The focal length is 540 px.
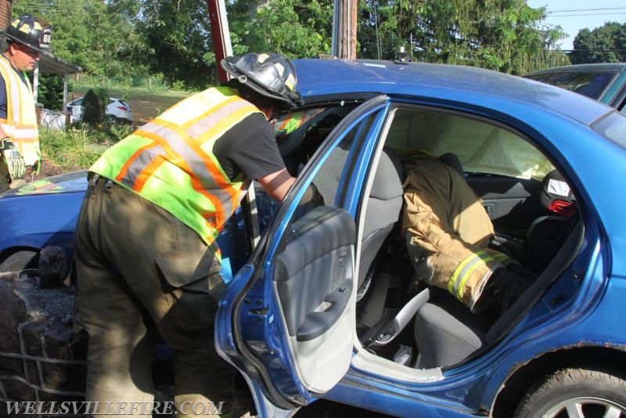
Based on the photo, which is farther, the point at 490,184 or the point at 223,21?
the point at 490,184

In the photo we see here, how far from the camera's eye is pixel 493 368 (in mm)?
2098

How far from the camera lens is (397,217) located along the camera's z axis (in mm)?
2678

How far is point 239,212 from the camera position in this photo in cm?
260

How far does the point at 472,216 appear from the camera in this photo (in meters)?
2.83

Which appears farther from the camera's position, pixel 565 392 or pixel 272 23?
pixel 272 23

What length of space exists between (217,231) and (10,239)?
4.72 ft

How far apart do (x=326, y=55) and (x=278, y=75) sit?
1230 millimetres

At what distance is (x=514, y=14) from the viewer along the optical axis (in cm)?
1282

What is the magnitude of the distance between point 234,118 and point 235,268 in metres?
0.85

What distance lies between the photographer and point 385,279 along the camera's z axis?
285cm

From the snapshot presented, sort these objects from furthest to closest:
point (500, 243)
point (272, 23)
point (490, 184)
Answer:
point (272, 23) > point (490, 184) > point (500, 243)

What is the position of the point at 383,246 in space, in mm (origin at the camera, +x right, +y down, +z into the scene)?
(375, 197, 2869)

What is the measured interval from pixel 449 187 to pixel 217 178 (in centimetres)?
128

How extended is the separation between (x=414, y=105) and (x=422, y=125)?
0.98 metres

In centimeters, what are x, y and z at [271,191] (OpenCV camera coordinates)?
(-17, -7, 216)

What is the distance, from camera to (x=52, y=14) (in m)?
43.4

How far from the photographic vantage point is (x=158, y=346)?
8.88 ft

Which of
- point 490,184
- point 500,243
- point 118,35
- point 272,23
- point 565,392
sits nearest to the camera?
point 565,392

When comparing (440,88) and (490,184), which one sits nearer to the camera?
(440,88)

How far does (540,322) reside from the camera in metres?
2.00

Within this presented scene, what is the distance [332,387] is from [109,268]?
1.03 meters

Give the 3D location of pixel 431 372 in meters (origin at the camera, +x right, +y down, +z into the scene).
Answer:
(0.50, 0.69, 2.29)
